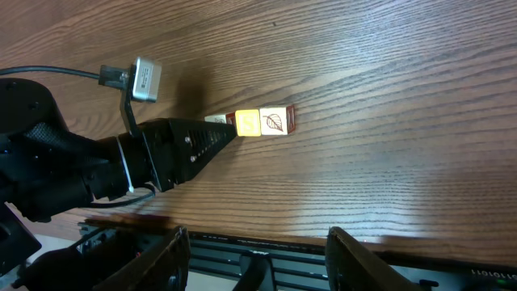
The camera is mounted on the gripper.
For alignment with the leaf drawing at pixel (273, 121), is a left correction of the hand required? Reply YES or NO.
NO.
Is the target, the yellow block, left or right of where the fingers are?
Left.
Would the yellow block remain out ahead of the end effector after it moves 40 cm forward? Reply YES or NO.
NO.
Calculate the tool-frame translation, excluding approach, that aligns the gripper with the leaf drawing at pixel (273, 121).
Right 1.7 cm, down 2.4 cm.
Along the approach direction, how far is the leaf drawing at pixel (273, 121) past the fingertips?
19.5 cm.
